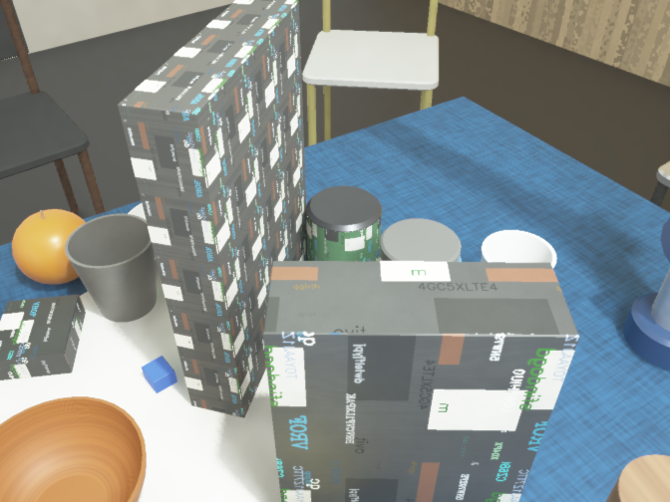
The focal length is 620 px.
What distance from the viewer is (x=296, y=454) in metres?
0.404

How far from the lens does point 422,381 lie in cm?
35.4

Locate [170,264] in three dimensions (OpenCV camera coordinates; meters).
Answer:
(-0.117, 0.010, 0.441)

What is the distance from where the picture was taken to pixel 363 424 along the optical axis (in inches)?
15.02

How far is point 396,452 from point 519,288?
0.442 feet

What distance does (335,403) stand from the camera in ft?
1.209

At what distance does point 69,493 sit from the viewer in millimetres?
485

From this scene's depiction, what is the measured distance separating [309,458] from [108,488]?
0.189 metres

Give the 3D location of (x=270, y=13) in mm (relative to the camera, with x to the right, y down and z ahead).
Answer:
(-50, -184, 479)

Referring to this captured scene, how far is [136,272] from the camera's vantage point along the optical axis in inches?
23.27

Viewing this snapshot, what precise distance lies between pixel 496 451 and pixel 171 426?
0.282m

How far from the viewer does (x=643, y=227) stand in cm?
75.5

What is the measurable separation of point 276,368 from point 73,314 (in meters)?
0.339

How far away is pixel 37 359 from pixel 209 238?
26.2 centimetres

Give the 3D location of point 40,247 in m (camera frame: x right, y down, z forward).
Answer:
(-0.300, -0.004, 0.627)

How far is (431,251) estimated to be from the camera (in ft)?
1.670

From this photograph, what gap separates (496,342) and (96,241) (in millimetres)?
451

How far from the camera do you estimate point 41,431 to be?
1.633 feet
